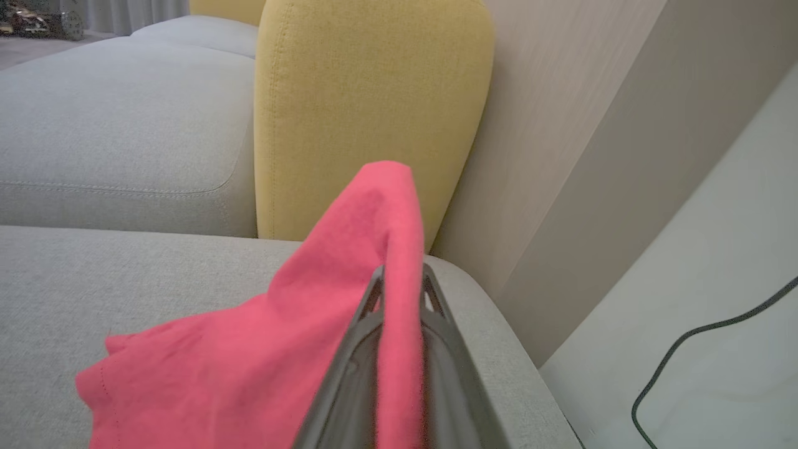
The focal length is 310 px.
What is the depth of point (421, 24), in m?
0.345
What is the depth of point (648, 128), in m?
0.326
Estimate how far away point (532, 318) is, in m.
0.517
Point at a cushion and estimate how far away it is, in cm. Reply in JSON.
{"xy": [367, 93], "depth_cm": 36.9}
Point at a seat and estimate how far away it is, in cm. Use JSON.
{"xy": [93, 281], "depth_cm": 24.1}
